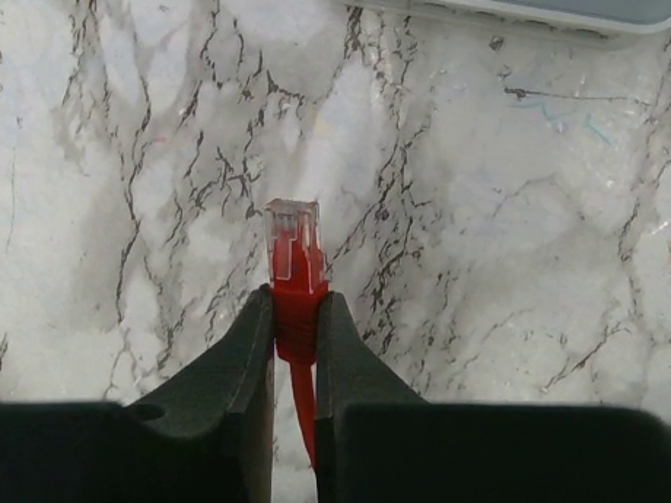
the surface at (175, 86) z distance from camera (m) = 0.19
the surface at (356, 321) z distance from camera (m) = 0.19
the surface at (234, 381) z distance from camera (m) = 0.09
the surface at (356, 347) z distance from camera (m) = 0.10
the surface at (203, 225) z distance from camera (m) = 0.20
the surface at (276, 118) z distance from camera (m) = 0.19
